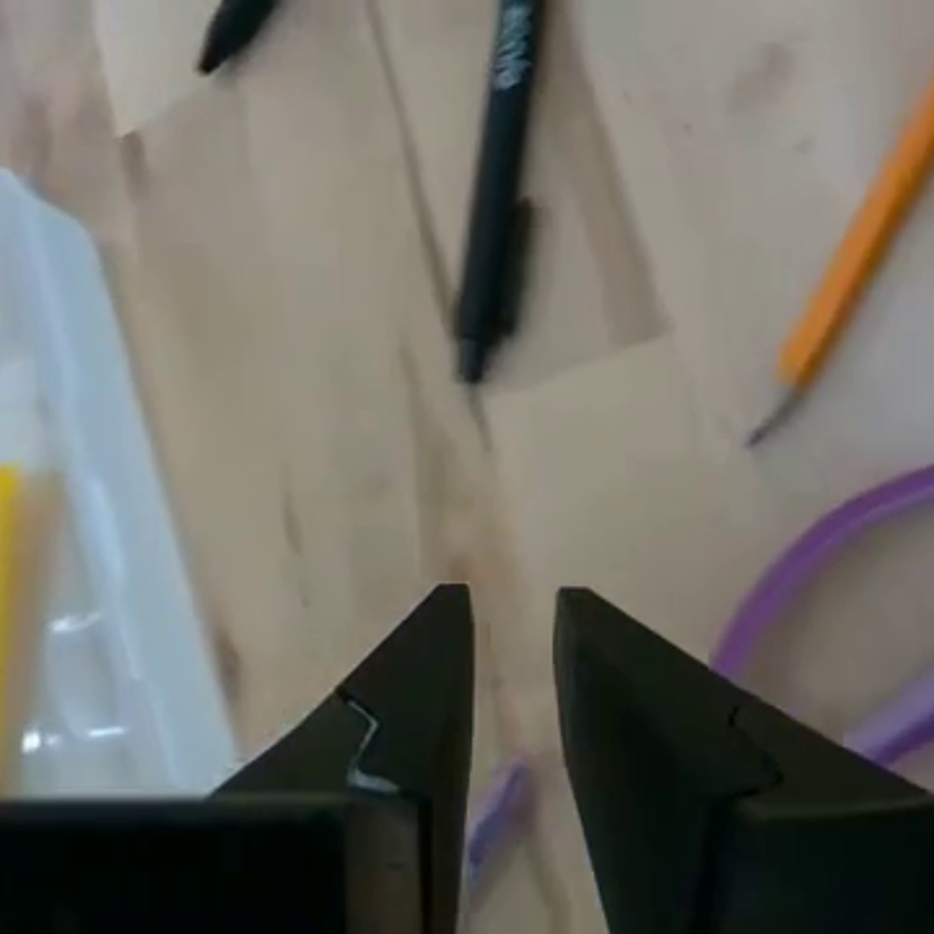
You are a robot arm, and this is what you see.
Right or left — which way should the gripper go to back away from the orange pencil near 857,258?
Answer:
left
Taking the black pen near 499,216 as reference, does the orange pencil near 857,258 lie to the right or left of it in the picture?
Answer:
right
